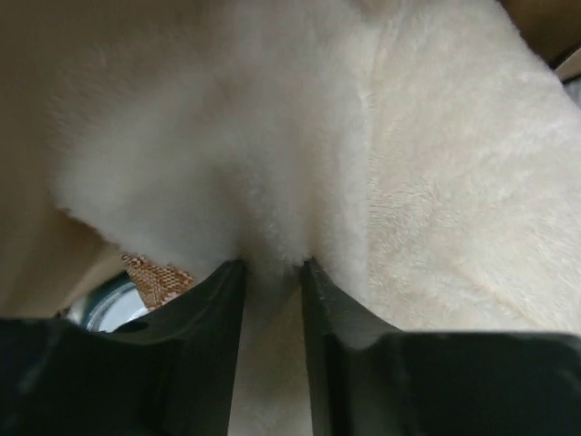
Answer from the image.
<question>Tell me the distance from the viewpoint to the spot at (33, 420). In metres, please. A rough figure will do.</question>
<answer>I'd say 0.04 meters.</answer>
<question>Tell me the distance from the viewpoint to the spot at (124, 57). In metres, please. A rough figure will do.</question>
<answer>I'd say 0.14 meters.</answer>
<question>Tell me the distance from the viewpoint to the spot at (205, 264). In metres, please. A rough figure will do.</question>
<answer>I'd say 0.15 meters.</answer>
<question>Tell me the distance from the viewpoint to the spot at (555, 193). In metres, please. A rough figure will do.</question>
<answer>I'd say 0.18 meters.</answer>
